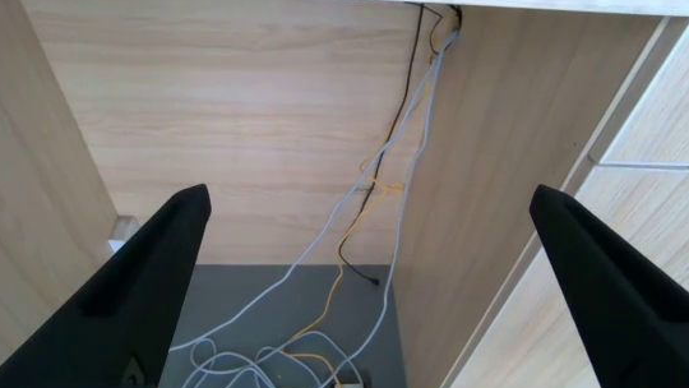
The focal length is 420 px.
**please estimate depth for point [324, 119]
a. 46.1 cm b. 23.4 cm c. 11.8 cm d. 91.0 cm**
d. 91.0 cm

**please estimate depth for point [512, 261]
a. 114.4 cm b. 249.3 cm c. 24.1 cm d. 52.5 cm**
d. 52.5 cm

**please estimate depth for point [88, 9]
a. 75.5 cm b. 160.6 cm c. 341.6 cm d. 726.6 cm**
a. 75.5 cm

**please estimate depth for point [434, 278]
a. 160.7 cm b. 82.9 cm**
b. 82.9 cm

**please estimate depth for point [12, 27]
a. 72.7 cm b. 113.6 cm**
a. 72.7 cm

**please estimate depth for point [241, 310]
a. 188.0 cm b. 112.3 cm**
b. 112.3 cm

